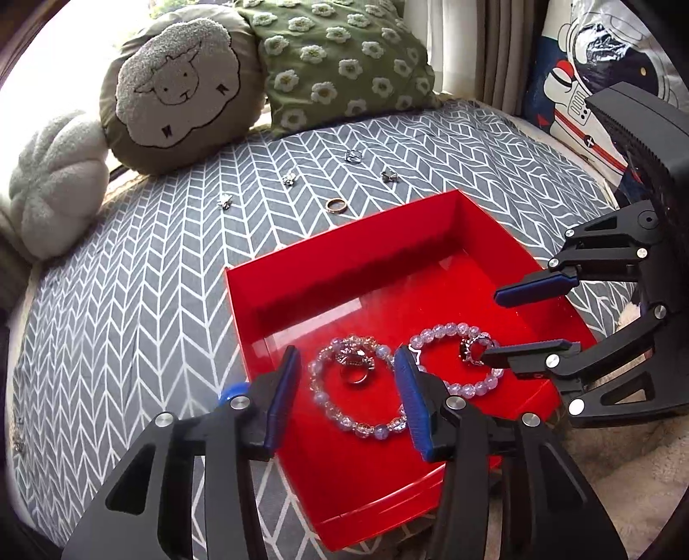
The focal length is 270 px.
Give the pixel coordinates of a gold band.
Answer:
(336,205)

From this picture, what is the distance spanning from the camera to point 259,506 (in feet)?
0.396

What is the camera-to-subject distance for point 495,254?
0.193m

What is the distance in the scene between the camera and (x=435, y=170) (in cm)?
31.7

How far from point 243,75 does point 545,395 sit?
0.597m

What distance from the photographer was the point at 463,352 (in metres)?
0.169

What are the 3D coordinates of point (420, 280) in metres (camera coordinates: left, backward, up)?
(-0.063, -0.213, 0.005)

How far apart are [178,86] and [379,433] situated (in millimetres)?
534

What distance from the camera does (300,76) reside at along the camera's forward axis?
0.348 m

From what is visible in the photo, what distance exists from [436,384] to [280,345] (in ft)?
0.419

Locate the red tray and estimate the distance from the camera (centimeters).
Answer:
(267, 280), 18.7 centimeters

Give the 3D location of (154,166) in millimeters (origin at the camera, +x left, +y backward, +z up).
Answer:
(357, -368, 226)

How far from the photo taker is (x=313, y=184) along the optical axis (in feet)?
1.006

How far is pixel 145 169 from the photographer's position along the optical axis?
0.367 metres

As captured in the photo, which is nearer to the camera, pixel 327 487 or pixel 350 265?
pixel 327 487

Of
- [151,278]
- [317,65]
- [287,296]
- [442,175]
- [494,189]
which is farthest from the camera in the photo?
[317,65]

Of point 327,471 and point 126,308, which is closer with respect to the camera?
point 327,471

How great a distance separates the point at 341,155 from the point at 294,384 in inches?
13.19

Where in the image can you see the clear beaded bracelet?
(358, 388)

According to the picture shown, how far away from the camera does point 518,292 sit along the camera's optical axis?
14.1cm
